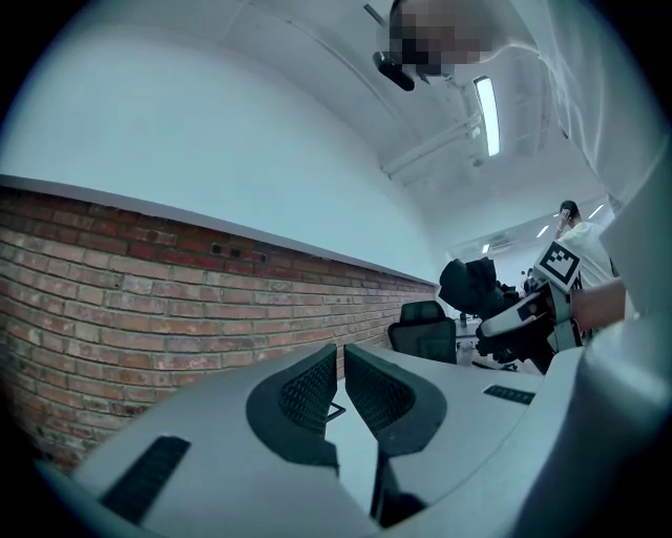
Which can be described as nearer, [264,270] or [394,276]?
[264,270]

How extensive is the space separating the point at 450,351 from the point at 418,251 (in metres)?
1.328

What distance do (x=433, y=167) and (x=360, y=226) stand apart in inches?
86.72

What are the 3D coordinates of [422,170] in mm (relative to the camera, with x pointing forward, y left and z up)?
(2138, -1379, 1583)

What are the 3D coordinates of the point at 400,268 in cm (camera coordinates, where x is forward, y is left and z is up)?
(134.7, -56.2, 0.2)

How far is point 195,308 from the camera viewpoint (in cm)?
42.6

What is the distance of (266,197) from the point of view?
572mm

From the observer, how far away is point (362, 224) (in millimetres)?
1051

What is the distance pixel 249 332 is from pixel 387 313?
1065 mm

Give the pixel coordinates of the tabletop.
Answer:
(461, 389)

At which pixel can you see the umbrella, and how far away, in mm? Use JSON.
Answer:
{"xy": [475, 290], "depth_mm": 215}

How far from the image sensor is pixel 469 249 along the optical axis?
357.4cm

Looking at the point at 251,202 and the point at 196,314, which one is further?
the point at 251,202

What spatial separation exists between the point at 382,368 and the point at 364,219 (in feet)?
3.640

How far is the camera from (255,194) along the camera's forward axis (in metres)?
0.540

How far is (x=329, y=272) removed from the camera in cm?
90.8

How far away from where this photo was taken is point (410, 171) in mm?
2149

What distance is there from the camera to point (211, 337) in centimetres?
43.8
